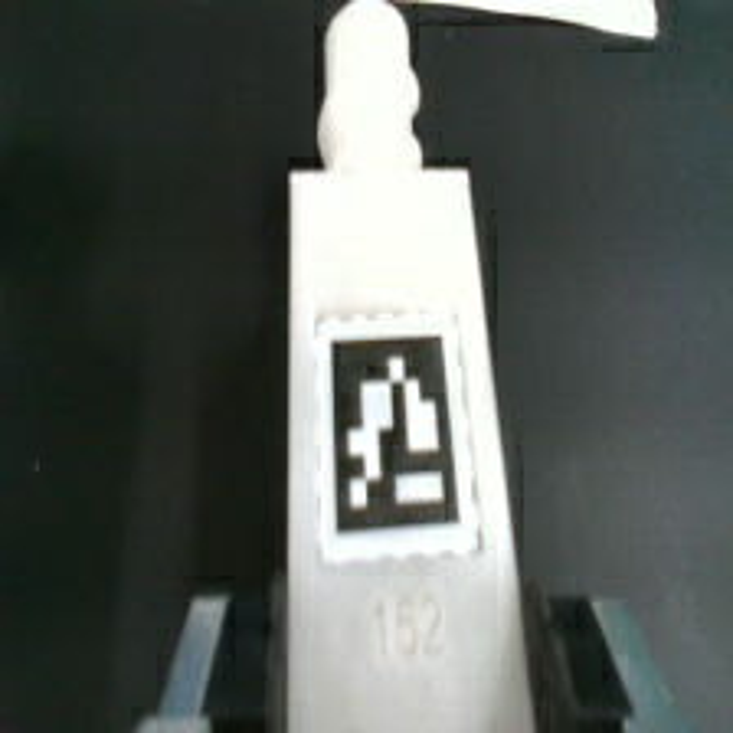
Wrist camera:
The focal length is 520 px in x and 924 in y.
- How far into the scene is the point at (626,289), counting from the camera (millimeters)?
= 142
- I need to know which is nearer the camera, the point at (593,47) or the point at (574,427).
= point at (574,427)
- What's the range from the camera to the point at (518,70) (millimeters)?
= 165
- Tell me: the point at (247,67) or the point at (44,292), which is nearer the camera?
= point at (44,292)
